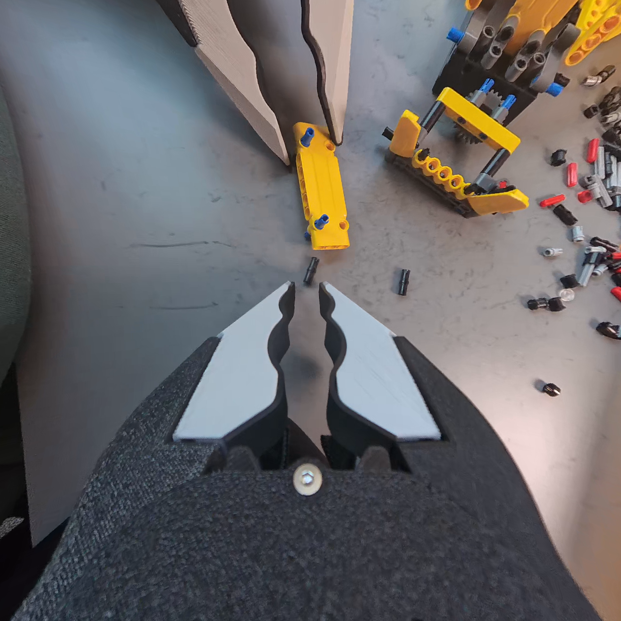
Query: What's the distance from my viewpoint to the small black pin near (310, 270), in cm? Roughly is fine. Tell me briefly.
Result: In this image, the depth of the small black pin near (310, 270) is roughly 15 cm.
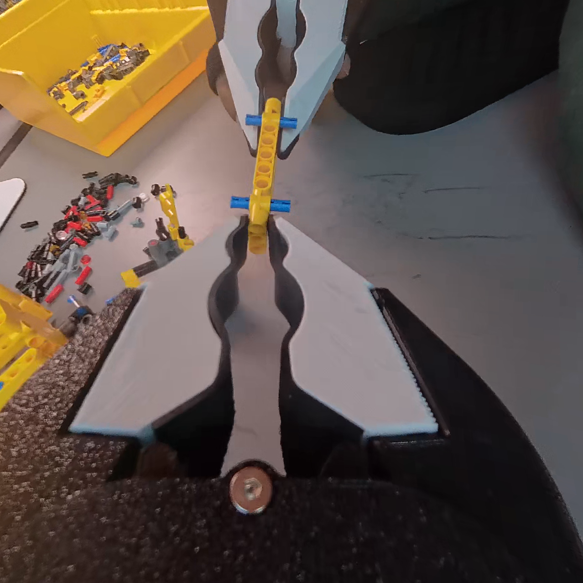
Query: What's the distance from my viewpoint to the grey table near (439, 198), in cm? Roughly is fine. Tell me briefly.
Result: In this image, the depth of the grey table near (439, 198) is roughly 23 cm.
